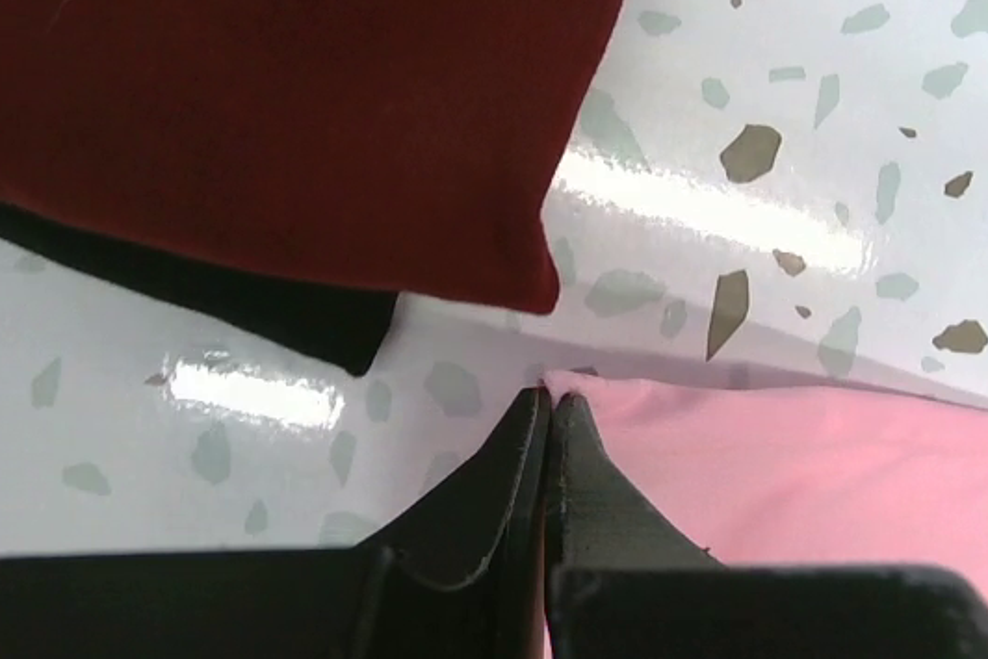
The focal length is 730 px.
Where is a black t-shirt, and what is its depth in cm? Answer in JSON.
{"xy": [231, 303], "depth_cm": 18.0}
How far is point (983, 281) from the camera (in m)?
0.22
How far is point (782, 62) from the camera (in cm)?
20.0
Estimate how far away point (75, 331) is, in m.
0.18
